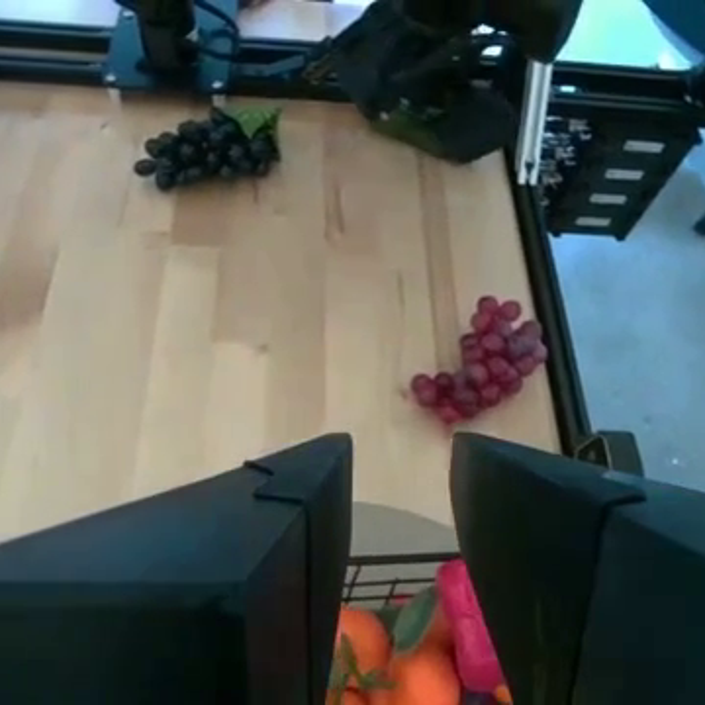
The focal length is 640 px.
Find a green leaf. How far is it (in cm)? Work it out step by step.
Location: (412, 625)
Edges: (404, 650), (424, 589)
Size in the image = sqrt((424 - 404)^2 + (650 - 589)^2) = 64 px
Real size: about 3.3 cm
Distance from the camera = focal length * real size / size in the image = 640 * 3.3 / 64 = 33.0 cm
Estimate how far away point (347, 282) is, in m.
0.59
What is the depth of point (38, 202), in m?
0.59
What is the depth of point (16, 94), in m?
0.66
